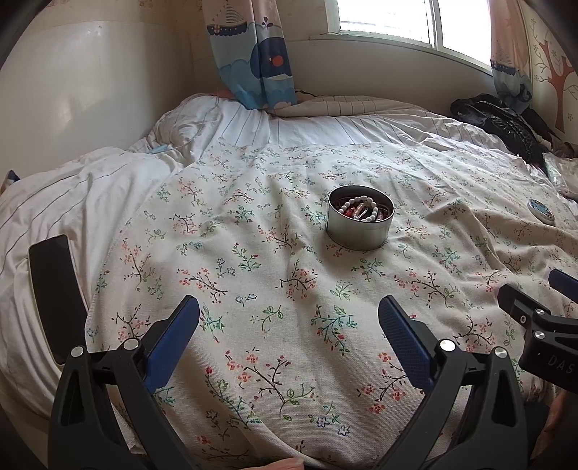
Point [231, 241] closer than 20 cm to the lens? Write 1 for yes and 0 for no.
0
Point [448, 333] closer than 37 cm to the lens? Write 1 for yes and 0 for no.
1
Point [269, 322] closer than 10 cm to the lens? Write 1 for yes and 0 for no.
0
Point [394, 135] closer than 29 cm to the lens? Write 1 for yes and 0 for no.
0
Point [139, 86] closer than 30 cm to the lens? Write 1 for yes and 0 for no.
0
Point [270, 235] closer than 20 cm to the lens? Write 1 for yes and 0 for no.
0
